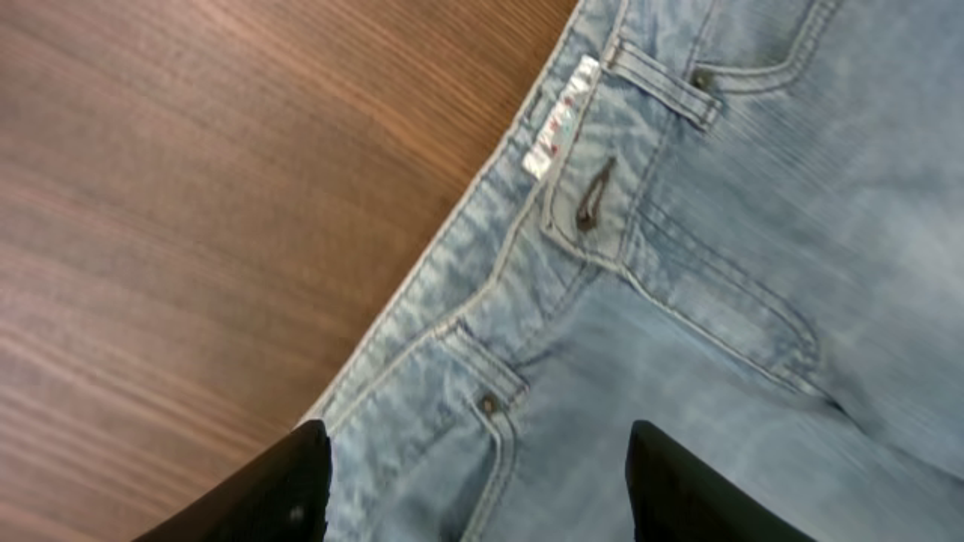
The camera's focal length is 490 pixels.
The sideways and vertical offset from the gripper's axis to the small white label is 31 millimetres right and 36 millimetres up.
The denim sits 187 millimetres from the gripper's fingertips.
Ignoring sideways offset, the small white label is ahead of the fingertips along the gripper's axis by 134 millimetres.
